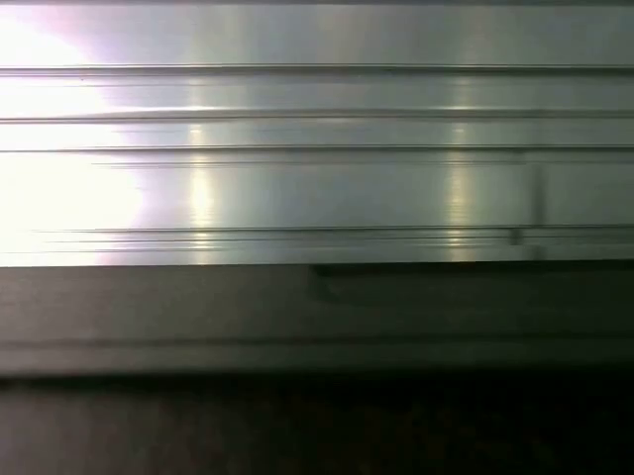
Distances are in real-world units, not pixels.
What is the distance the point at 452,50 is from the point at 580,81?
6.6cm

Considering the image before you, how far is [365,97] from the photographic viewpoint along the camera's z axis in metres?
0.191

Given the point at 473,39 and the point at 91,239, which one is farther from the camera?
the point at 91,239

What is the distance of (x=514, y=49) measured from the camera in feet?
0.618

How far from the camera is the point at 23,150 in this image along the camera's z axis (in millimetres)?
197

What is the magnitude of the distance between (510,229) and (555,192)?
0.029m

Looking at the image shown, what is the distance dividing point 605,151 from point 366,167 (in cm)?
12.4

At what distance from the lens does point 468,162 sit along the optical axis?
198 millimetres

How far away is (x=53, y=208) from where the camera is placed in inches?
8.02

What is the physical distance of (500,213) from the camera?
0.207m

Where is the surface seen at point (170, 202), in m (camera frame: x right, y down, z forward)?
(-0.076, -0.021, 0.205)

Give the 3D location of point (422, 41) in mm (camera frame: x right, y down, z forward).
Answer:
(52, -98, 189)

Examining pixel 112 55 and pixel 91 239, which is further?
pixel 91 239

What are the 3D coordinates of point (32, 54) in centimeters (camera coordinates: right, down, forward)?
(-13.8, -9.2, 18.9)

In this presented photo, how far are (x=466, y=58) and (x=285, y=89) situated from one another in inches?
3.49

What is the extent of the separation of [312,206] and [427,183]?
60 mm

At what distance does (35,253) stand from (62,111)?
0.260 feet

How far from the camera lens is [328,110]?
0.192 m

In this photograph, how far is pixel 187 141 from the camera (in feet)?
0.646

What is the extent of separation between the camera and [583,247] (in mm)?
211
